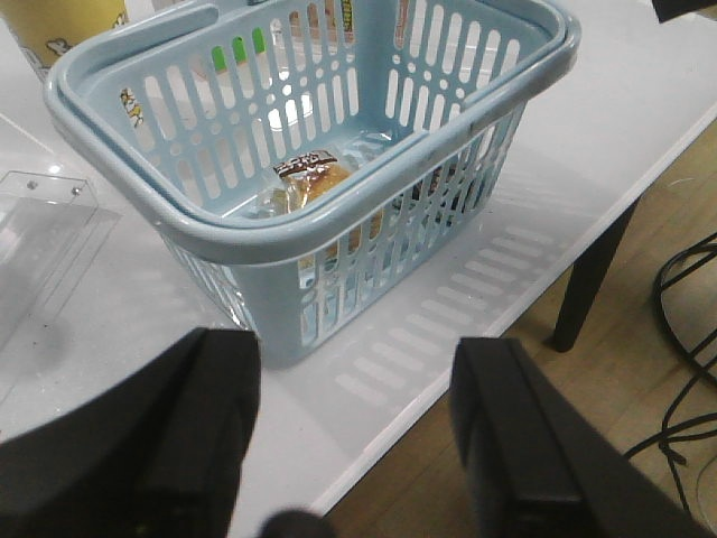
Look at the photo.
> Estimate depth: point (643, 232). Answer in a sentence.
The depth of point (643, 232) is 156.1 centimeters.
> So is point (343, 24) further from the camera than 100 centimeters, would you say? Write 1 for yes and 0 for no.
0
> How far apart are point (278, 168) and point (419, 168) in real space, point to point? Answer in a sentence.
The real-world distance between point (278, 168) and point (419, 168) is approximately 17.8 centimeters.
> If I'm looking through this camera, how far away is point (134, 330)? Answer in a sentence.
In camera coordinates, point (134, 330) has a depth of 43.5 centimeters.
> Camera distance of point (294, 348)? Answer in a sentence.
The photo places point (294, 348) at a depth of 39.1 centimeters.
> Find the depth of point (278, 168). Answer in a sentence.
The distance between the lens and point (278, 168) is 44.6 centimeters.
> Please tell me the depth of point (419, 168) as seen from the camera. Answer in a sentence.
In camera coordinates, point (419, 168) has a depth of 30.0 centimeters.
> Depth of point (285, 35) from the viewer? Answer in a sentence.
Point (285, 35) sits 45.5 centimeters from the camera.
